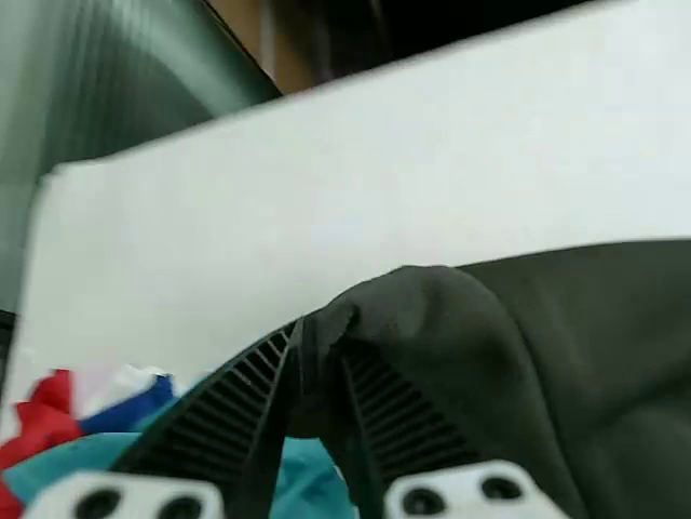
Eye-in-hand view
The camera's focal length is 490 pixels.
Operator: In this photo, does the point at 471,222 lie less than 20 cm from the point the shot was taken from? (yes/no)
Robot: no
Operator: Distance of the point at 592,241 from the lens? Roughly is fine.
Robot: approximately 35 cm
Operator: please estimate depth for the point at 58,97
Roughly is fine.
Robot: approximately 72 cm
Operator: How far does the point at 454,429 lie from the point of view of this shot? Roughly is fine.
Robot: approximately 9 cm
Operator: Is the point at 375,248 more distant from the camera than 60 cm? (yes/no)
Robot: no
